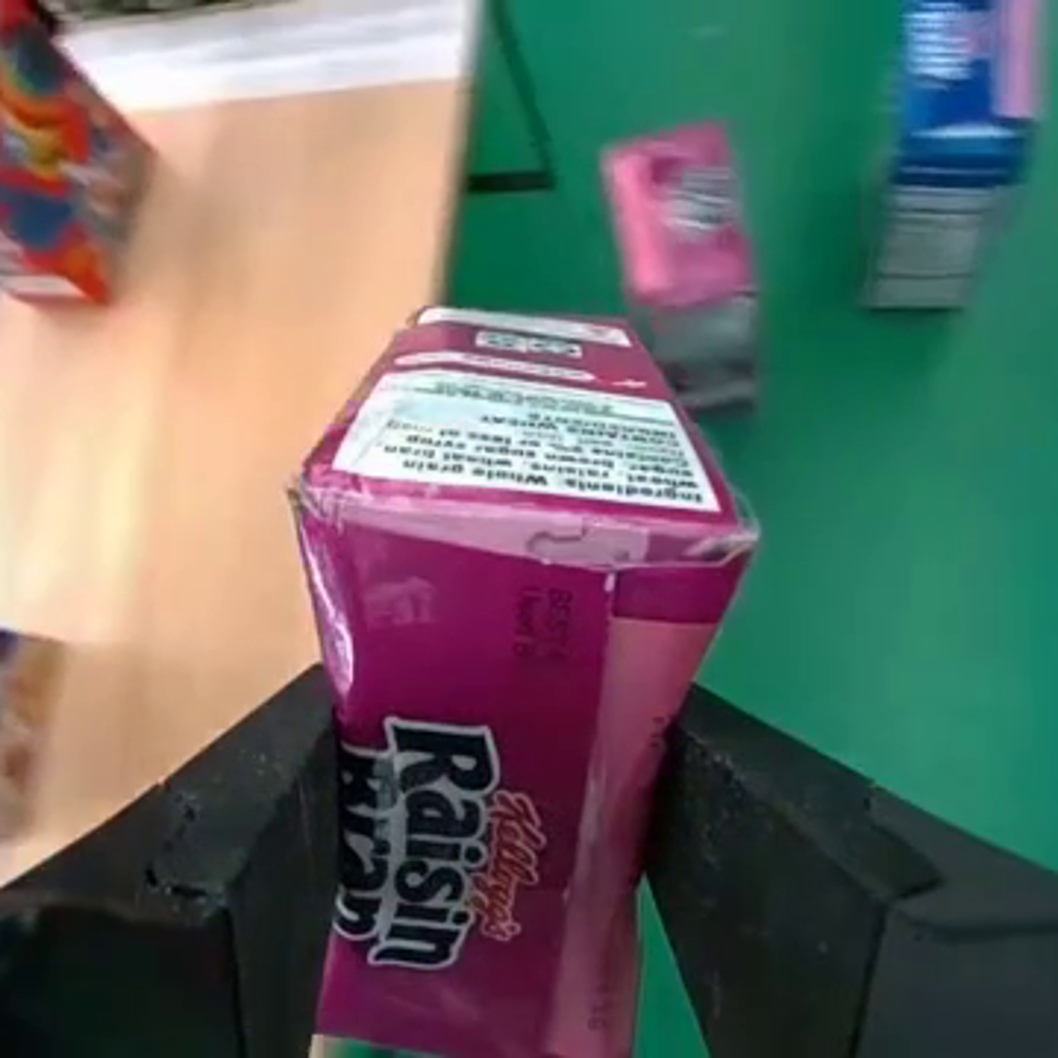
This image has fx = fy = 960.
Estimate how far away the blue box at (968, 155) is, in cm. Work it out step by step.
Actual span ~ 4.3 cm
Edges: (894, 145), (1028, 163)
Span in the image = sqrt((1028 - 894)**2 + (163 - 145)**2) = 135 px
Distance = focal length * actual span / span in the image = 960 * 4.3 / 135 = 30.6 cm
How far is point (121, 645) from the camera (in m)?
0.34
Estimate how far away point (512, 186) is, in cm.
49.8
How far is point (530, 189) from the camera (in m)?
0.49
